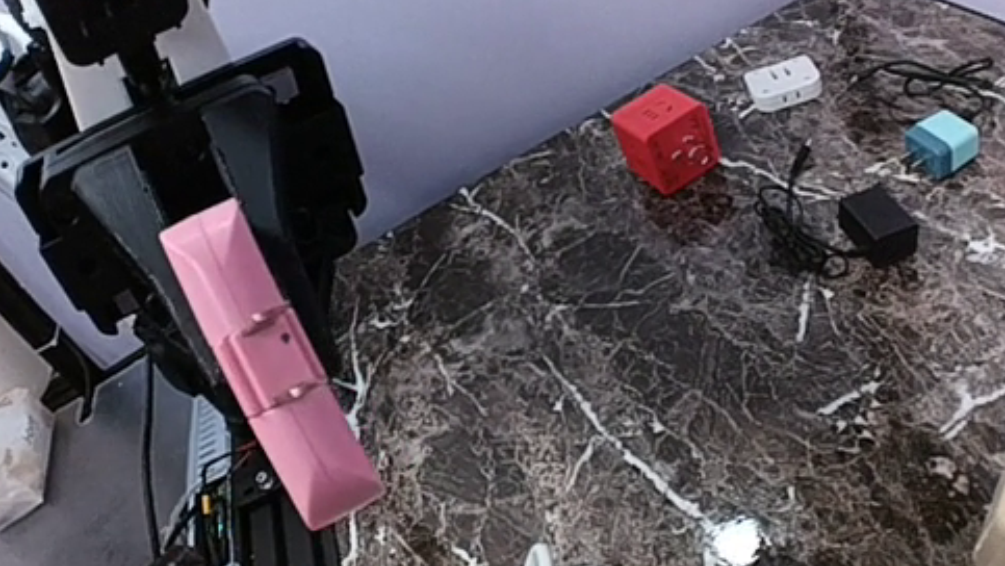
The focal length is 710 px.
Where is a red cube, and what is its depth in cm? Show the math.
Location: (666, 132)
Opposite edges: (643, 96), (693, 180)
Size in the image = √((693 − 643)² + (180 − 96)²) = 98 px
Physical size ≈ 7.9 cm
Depth = focal length × physical size / size in the image = 710 × 7.9 / 98 = 57.2 cm
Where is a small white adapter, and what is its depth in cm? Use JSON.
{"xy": [777, 86], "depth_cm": 58.1}
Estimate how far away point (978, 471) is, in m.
0.286
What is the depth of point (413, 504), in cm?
43.9
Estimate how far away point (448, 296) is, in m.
0.588
